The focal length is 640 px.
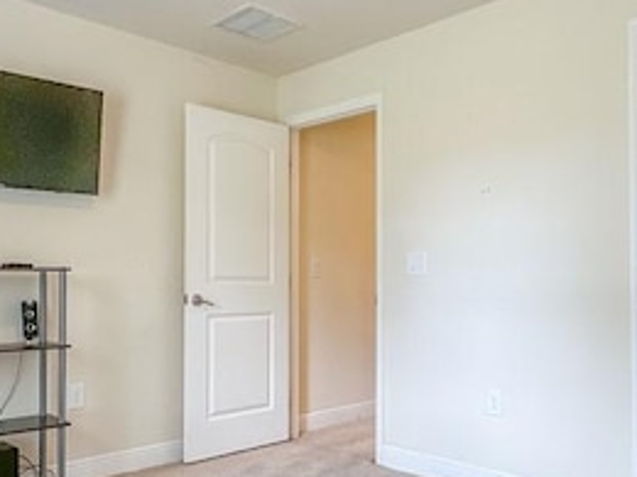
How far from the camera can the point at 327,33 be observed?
3.60 meters

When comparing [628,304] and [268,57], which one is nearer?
[628,304]

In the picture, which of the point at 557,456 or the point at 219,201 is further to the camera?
the point at 219,201

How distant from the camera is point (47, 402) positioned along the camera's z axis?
3200 millimetres

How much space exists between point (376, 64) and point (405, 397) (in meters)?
1.91

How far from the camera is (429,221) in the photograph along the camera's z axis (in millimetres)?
3433

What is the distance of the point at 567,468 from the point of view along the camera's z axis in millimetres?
2793

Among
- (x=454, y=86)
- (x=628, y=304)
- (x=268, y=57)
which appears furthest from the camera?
(x=268, y=57)

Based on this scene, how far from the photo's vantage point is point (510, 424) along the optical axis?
9.88ft

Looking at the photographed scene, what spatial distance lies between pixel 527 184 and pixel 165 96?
83.0 inches

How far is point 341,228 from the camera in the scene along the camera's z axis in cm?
476

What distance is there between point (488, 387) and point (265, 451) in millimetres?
1470

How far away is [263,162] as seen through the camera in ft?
13.3

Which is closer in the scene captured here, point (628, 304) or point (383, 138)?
point (628, 304)

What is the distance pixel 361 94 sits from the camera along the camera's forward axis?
384 cm

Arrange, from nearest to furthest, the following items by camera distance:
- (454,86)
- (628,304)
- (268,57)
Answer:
(628,304) → (454,86) → (268,57)

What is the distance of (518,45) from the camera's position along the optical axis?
3.11 m

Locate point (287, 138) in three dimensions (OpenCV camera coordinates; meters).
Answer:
(-0.20, -0.64, 4.22)

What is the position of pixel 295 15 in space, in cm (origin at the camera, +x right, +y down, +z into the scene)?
(-12, -114, 336)

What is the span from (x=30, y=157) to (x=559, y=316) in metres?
2.57

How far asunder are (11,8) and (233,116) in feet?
4.23

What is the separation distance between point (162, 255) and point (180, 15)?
1.31 m

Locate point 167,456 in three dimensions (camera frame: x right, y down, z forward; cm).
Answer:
(-87, 127, 363)
